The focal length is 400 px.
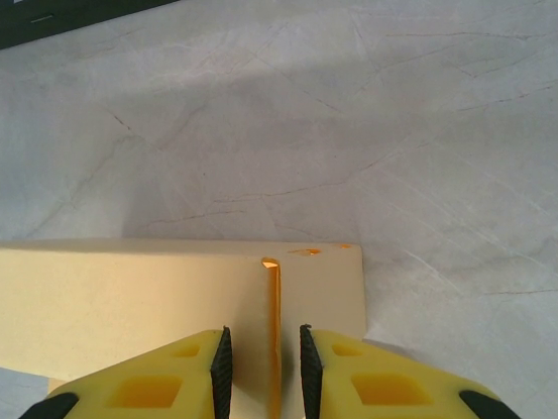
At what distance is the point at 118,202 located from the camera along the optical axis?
9.80 inches

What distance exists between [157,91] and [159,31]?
3.8 cm

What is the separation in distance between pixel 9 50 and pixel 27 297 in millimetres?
282

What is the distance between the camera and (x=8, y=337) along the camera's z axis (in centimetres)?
12.4

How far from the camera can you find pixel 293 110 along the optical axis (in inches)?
7.91

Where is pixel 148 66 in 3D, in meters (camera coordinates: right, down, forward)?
(-0.082, -0.091, 0.244)

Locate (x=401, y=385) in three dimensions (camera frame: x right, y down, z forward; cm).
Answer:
(2.1, 3.0, 7.0)

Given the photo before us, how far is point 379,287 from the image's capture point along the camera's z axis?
0.586ft

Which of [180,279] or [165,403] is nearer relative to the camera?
[165,403]

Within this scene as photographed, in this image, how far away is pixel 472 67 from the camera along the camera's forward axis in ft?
0.55

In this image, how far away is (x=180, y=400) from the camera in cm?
6.1

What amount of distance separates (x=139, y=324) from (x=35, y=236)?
22.8 centimetres

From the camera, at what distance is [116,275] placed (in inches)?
4.28

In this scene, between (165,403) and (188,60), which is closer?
(165,403)

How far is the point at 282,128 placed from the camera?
0.666ft

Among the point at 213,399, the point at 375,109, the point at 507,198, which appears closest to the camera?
the point at 213,399

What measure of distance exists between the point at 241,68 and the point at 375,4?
75 mm

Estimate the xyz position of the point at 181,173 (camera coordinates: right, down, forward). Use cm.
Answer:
(-5.7, -2.1, 22.9)

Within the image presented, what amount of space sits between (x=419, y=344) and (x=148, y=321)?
11.8 cm

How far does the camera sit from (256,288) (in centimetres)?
9.3

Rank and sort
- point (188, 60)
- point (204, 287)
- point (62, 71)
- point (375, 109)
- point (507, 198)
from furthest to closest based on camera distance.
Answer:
point (62, 71)
point (188, 60)
point (375, 109)
point (507, 198)
point (204, 287)

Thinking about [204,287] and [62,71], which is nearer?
[204,287]

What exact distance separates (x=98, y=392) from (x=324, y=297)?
0.08m
